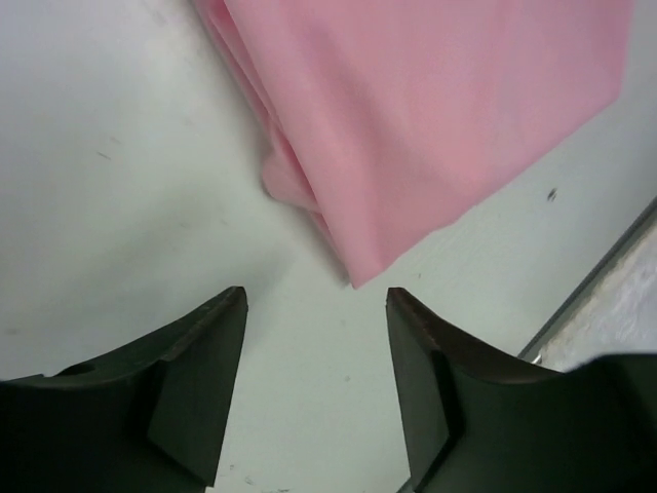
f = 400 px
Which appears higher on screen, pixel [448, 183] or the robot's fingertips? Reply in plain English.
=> Pixel [448, 183] is higher in the photo.
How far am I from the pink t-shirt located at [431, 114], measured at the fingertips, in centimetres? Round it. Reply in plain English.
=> 13 centimeters.
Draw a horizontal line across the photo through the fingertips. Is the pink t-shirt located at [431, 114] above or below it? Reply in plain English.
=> The pink t-shirt located at [431, 114] appears above the fingertips in the photo.
